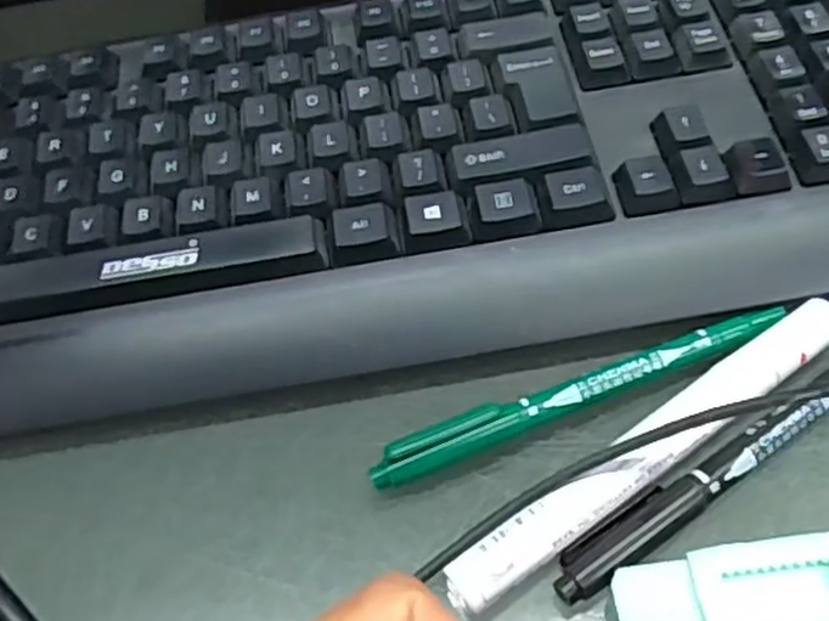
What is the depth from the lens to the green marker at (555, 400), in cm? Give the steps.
Edge pixels: (367, 474), (783, 308)
Physical size across the line of sight ~ 13.8 cm
Size in the image = sqrt((783 - 367)**2 + (474 - 308)**2) = 448 px
Focal length ~ 820 px
Distance = focal length * physical size / size in the image = 820 * 13.8 / 448 = 25.3 cm
